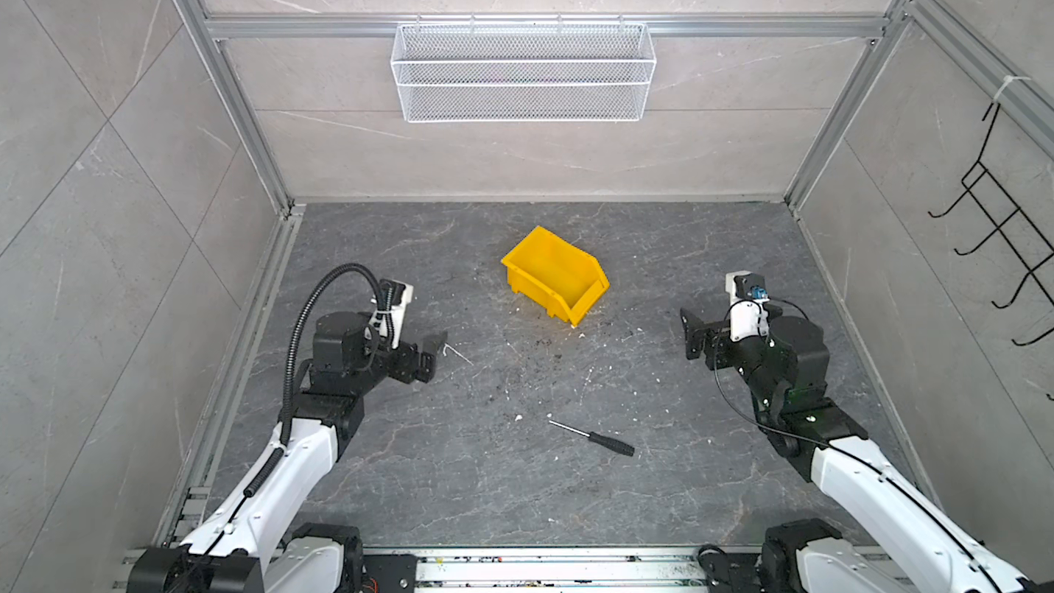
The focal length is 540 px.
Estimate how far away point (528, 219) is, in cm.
120.1
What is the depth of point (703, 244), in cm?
116.2
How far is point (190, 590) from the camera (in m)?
0.436
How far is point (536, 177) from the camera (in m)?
1.222
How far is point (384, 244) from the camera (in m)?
1.157
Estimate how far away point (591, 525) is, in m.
0.798
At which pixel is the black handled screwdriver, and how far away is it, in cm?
(602, 440), 86.9 cm
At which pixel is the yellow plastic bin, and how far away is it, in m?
(546, 268), 1.093 m
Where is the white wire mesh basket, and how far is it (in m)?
(427, 59), 0.942 m
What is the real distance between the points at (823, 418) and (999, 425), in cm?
34.6
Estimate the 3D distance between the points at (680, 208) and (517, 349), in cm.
52.0
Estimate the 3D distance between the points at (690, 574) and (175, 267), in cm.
92.8
